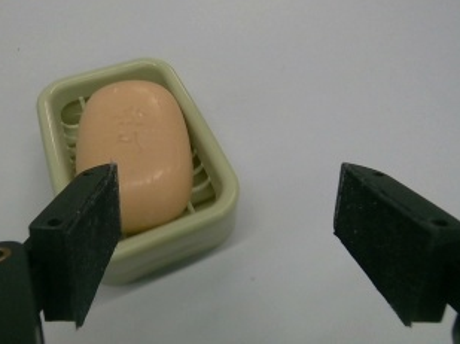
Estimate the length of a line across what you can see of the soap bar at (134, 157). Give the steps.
True size ≈ 5.8 cm
Edge pixels: (76, 157), (189, 157)
Size in the image = 189 - 76 = 113 px
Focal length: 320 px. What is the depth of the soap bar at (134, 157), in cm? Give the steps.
Distance = focal length * true size / size in the image = 320 * 5.8 / 113 = 16.4 cm
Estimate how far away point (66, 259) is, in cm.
6.5
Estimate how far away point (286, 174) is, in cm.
19.7
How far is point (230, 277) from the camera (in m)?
0.163
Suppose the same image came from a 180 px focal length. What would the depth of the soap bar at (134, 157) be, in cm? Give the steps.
Distance = focal length * true size / size in the image = 180 * 5.8 / 113 = 9.2 cm
